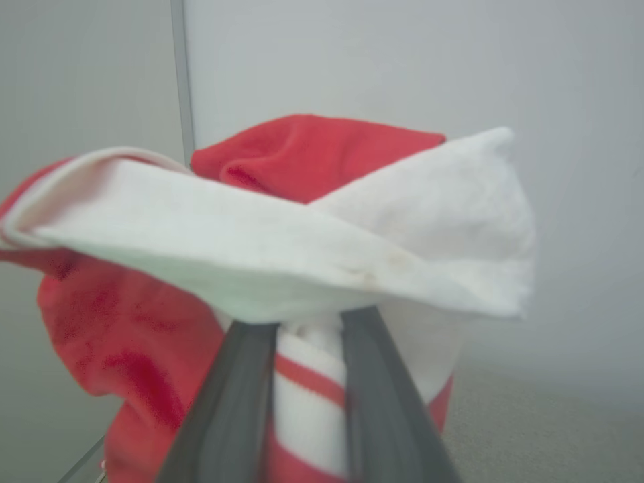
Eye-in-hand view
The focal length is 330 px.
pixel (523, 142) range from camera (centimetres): 43.7
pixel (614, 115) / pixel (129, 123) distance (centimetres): 68.1
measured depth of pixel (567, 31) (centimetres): 37.9
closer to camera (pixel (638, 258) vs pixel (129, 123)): pixel (638, 258)
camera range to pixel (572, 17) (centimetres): 37.2
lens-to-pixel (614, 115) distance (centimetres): 38.8
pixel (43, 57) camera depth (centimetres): 37.5
